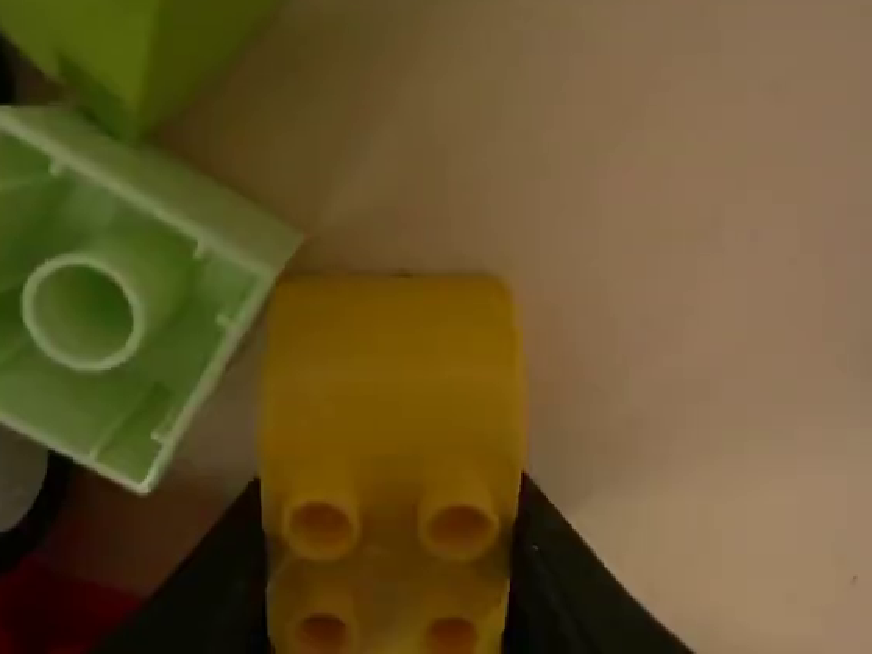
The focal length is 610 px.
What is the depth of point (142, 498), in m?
0.097
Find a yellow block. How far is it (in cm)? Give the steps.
Position in the image: (392, 390)
Endpoints: (259, 463), (523, 463)
Size in the image = 523 - 259 = 264 px
Real size ~ 3.0 cm
Depth = focal length * real size / size in the image = 610 * 3.0 / 264 = 6.9 cm
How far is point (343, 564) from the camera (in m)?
0.072
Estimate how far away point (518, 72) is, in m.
0.077
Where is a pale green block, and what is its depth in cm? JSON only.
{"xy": [86, 295], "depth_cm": 6.9}
